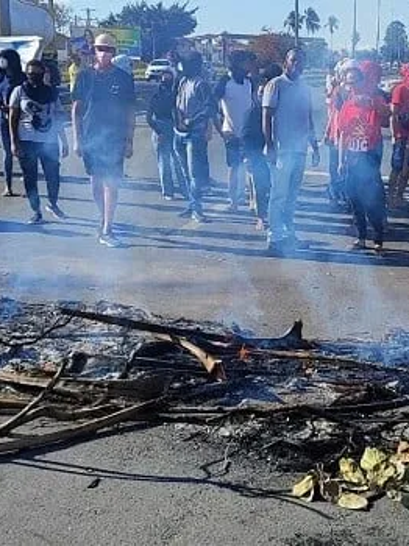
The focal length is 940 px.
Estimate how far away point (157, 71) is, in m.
10.76
